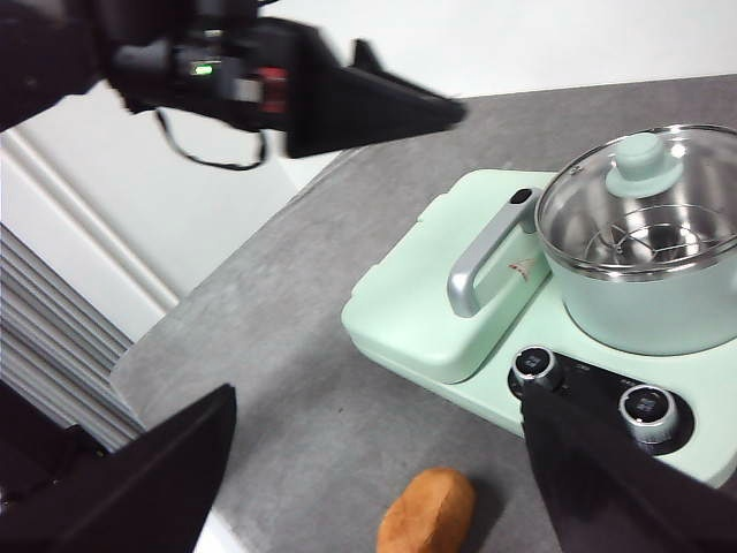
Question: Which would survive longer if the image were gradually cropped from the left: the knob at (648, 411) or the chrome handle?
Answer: the knob

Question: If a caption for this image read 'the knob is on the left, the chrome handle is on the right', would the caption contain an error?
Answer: yes

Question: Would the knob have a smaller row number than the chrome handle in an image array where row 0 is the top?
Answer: no

